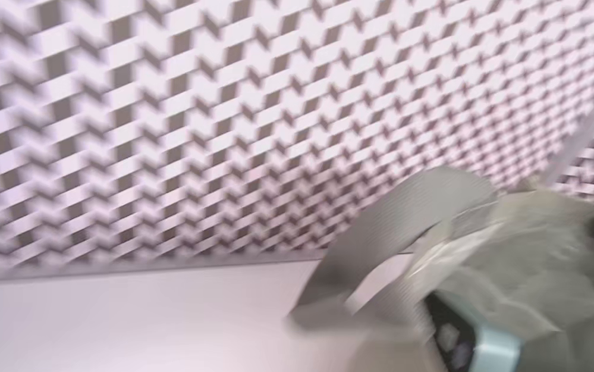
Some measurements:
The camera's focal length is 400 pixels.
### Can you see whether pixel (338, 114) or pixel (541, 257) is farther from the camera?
pixel (338, 114)

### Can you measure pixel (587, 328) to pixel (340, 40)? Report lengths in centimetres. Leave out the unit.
37.0

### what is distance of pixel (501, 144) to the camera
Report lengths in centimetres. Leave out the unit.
68.2

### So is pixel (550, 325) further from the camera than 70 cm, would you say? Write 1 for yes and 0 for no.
0

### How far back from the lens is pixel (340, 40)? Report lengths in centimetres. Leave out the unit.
47.0

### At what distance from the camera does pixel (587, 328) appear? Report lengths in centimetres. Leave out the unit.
32.2

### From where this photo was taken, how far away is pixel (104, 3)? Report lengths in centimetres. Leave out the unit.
38.5

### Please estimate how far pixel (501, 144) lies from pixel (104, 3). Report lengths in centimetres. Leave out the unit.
60.3

